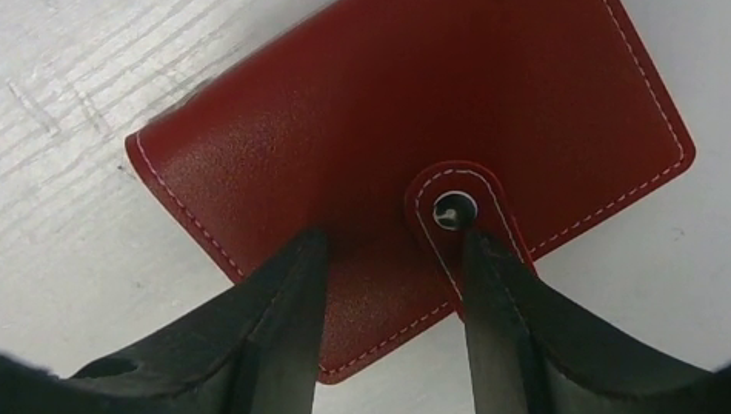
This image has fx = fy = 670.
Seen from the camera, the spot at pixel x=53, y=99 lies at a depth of fifteen centimetres.
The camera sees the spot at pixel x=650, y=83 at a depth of fourteen centimetres.
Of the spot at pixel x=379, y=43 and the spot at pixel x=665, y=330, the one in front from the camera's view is the spot at pixel x=379, y=43.
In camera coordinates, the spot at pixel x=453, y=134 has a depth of fourteen centimetres.
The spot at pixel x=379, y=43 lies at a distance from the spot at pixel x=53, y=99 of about eight centimetres.
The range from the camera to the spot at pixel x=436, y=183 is fourteen centimetres.
